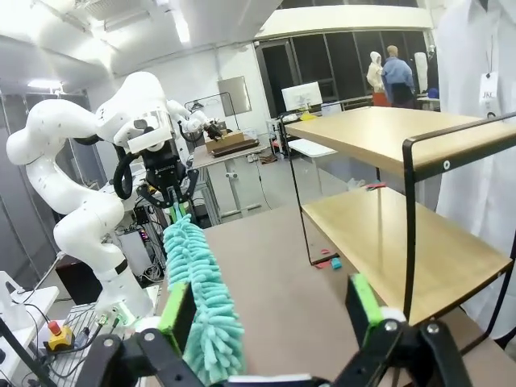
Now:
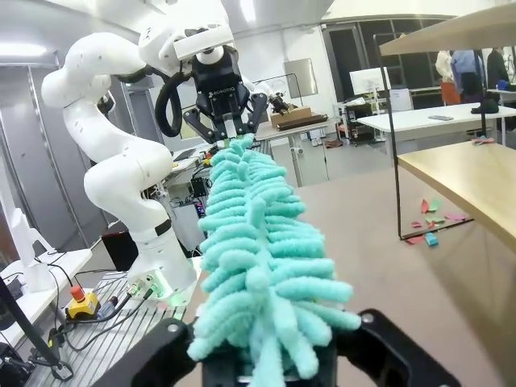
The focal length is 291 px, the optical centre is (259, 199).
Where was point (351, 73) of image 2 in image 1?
[283, 90]
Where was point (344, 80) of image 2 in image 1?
[277, 95]
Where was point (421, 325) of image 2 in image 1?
[322, 330]
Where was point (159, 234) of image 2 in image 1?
[118, 273]
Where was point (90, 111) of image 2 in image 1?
[51, 168]
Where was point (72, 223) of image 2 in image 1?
[22, 254]
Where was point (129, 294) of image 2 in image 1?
[100, 324]
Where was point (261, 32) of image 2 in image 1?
[196, 52]
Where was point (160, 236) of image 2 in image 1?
[119, 274]
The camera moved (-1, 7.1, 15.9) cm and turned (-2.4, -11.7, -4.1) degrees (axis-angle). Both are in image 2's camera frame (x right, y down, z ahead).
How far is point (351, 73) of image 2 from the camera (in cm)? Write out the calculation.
Match in image 1: (283, 90)
Lens distortion: too large to triangulate
Estimated depth ≈ 478.8 cm
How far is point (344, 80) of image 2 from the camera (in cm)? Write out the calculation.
Match in image 1: (277, 95)
Lens distortion: too large to triangulate
Estimated depth ≈ 590.1 cm
